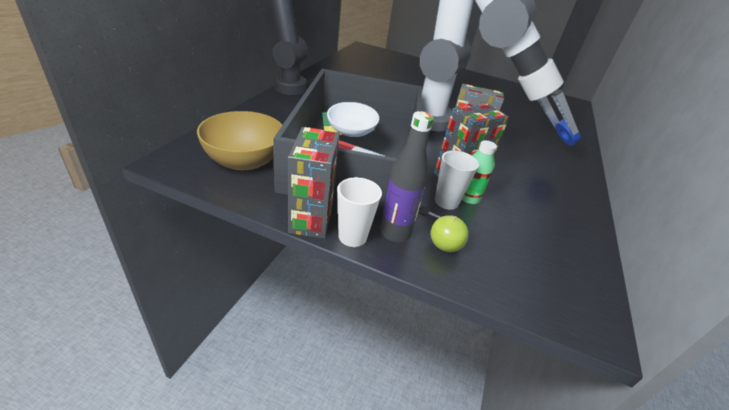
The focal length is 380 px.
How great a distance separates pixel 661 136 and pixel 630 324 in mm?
385

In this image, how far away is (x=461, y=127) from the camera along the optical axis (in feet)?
2.515

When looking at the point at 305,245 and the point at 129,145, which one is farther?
the point at 129,145

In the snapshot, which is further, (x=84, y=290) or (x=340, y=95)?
(x=84, y=290)

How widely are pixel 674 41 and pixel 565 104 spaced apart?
0.271 m

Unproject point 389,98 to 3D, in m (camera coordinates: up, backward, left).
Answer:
(0.276, -0.985, -0.064)

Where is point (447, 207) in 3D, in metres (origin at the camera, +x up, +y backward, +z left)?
(-0.006, -0.776, -0.168)

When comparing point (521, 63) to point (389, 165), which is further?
point (521, 63)

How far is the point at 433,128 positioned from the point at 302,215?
21.21 inches

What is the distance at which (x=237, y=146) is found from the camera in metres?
0.846

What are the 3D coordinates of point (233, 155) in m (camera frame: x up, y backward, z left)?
(0.093, -0.719, 0.248)

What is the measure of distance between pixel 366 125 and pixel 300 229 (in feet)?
0.994

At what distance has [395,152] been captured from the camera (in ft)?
3.028

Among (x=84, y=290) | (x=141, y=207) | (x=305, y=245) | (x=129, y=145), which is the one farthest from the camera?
(x=84, y=290)

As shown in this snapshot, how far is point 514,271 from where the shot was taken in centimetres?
66.4

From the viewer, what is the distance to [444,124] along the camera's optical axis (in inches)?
40.59

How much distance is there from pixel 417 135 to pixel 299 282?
4.243 ft

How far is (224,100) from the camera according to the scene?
1.094 meters

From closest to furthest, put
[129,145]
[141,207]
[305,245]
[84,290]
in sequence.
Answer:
[305,245], [129,145], [141,207], [84,290]

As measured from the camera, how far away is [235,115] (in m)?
0.837

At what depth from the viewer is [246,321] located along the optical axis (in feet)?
5.033

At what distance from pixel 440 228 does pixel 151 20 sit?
0.730m

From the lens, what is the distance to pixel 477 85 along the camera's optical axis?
137.7 centimetres
